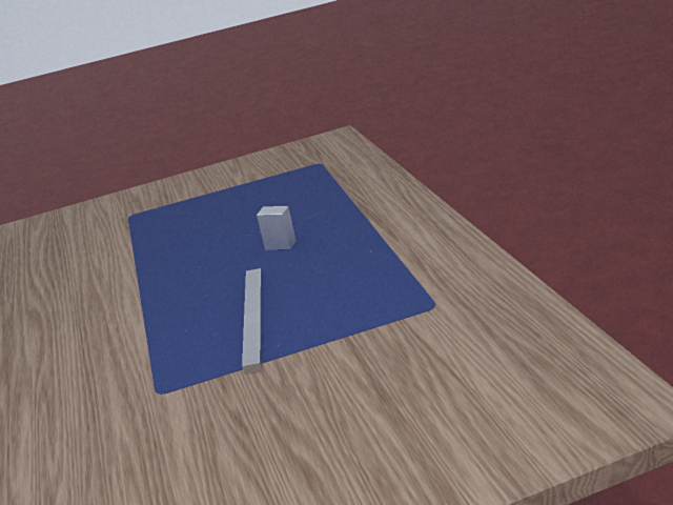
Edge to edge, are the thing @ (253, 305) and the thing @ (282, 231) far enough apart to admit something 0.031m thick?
yep
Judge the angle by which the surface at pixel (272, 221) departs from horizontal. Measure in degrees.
90°
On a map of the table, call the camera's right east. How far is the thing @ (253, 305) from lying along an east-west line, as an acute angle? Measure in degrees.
86°
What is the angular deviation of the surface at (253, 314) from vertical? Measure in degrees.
90°
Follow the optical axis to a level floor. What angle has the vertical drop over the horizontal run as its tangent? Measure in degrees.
28°
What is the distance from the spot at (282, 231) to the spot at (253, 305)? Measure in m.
0.146m
